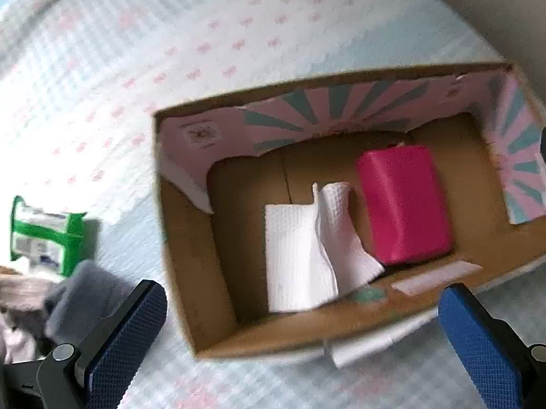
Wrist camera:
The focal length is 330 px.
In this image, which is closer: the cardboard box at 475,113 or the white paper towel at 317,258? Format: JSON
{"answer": "white paper towel"}

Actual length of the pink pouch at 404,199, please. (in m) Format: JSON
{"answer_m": 0.104}

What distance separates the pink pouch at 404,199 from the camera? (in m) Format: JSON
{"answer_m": 0.275}

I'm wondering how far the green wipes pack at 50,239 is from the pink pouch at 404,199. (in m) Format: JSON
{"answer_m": 0.364}

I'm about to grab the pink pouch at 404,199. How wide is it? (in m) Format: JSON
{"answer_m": 0.073}

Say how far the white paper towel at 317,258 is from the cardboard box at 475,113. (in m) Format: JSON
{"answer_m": 0.239}

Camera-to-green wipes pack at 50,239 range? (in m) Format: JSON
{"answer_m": 0.269}

